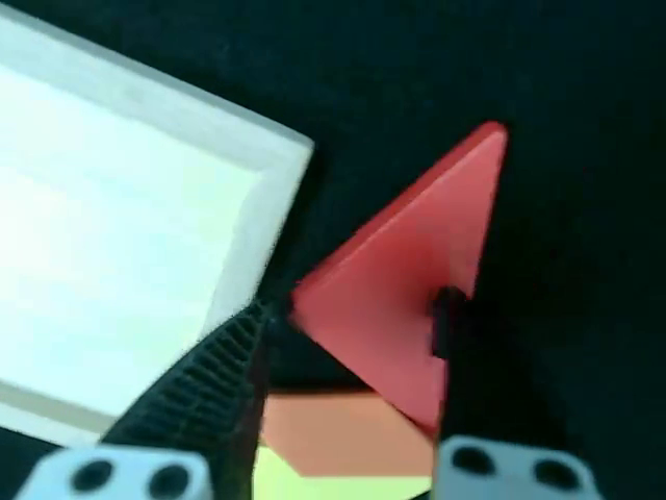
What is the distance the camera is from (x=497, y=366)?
0.317ft

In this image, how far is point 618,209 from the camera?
4.52 inches

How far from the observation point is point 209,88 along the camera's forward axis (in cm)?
10.5

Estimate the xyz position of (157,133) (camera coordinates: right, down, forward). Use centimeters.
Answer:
(-3.9, -2.5, 10.9)

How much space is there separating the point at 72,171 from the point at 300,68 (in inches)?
2.40

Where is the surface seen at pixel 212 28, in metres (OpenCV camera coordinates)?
(-0.024, -0.045, 0.099)

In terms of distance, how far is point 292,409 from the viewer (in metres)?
0.143

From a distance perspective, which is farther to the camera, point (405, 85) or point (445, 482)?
point (405, 85)

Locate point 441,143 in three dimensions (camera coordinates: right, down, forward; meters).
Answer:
(0.026, -0.023, 0.109)

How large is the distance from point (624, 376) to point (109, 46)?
0.160 m

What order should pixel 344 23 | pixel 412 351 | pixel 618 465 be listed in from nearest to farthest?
1. pixel 344 23
2. pixel 412 351
3. pixel 618 465

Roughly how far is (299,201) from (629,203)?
7.9 cm

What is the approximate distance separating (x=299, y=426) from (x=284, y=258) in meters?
0.057

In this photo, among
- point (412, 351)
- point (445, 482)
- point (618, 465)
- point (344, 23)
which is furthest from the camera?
point (618, 465)

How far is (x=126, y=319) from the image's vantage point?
5.25 inches

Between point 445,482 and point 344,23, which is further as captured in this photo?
point 344,23

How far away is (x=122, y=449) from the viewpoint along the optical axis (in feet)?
0.254

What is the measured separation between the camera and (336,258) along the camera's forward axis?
0.121 metres

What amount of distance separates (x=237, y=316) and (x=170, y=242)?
27 millimetres

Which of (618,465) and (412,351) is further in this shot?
(618,465)

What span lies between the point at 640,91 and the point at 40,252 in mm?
149

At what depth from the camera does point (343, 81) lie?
0.103 meters

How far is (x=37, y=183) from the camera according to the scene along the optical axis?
11.7cm
